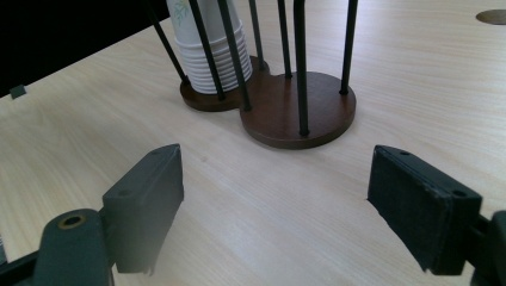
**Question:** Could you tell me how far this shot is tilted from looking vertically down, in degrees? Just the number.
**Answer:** 47

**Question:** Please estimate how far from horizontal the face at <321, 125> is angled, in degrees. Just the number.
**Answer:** 1

